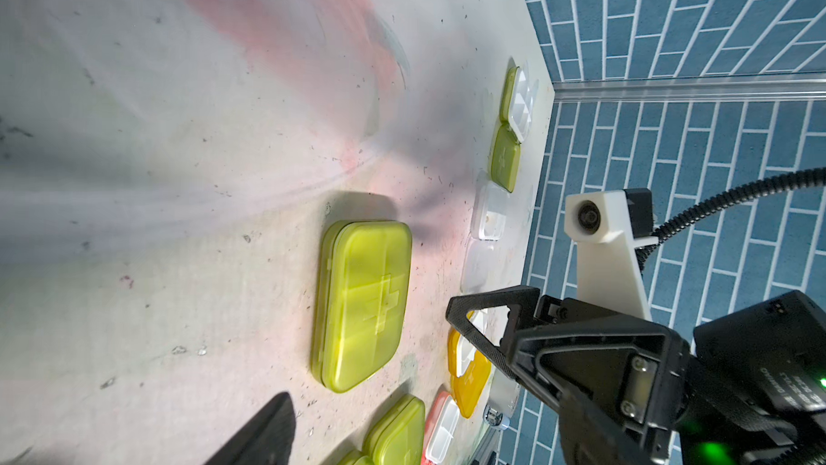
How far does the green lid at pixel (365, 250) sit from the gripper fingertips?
Looks like 10.2 cm.

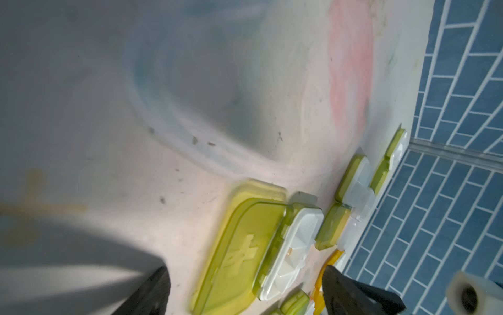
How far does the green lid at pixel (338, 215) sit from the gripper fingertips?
Looks like 22.7 cm.

